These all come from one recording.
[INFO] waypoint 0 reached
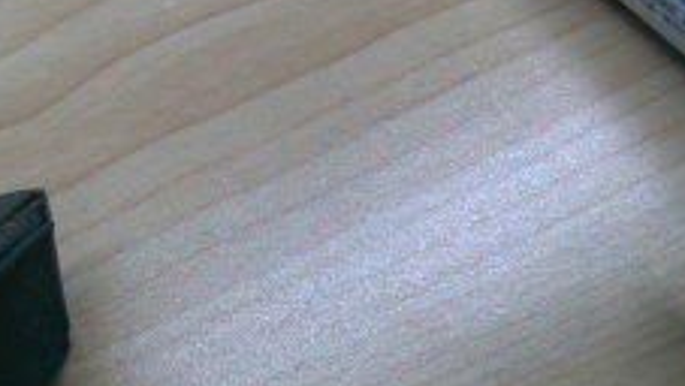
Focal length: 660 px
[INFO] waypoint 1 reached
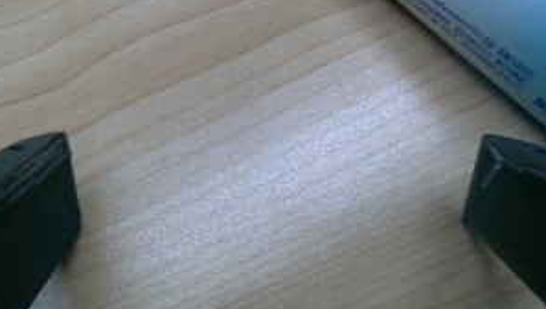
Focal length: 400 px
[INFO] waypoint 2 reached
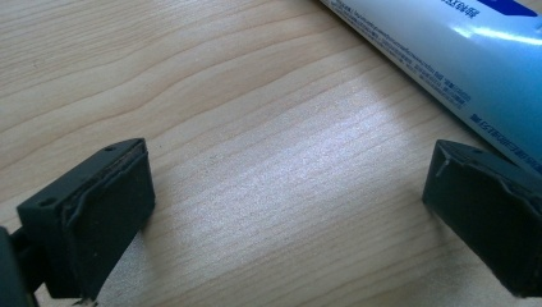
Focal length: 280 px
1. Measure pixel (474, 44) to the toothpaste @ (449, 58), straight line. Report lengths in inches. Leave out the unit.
0.3
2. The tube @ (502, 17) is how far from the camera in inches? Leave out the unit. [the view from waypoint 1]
3.9
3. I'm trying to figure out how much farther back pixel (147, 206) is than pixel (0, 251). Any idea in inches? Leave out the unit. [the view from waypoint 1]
1.5
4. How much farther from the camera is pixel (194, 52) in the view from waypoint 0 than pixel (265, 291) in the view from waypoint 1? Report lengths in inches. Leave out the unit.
1.0
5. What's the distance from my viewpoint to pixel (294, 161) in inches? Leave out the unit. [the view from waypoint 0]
4.3
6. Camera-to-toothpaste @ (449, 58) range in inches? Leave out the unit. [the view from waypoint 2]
3.7
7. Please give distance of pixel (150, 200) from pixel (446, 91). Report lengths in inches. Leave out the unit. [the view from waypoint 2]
4.4
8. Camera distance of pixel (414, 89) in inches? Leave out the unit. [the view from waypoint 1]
4.6
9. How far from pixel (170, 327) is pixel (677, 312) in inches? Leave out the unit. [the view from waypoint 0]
3.1
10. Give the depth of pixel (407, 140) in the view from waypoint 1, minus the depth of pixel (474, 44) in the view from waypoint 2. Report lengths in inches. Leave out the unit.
0.9
